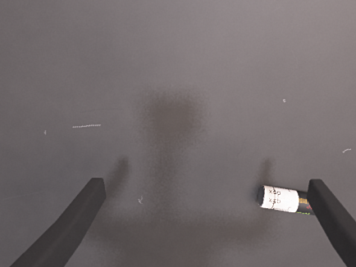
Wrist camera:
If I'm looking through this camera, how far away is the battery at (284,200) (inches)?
6.5 inches
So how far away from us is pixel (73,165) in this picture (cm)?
18.8 centimetres
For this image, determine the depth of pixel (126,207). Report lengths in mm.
199 millimetres
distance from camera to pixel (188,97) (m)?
0.156 metres
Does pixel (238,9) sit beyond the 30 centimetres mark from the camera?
No
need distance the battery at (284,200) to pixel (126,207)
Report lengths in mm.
112 millimetres
